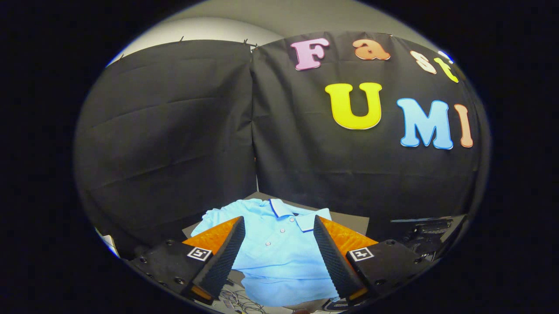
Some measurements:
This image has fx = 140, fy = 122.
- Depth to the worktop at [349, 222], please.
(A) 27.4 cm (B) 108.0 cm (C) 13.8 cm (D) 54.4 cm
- A
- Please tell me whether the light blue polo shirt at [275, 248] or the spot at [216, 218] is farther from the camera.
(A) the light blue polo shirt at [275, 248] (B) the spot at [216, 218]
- B
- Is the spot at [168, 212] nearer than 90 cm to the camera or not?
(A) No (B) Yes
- B
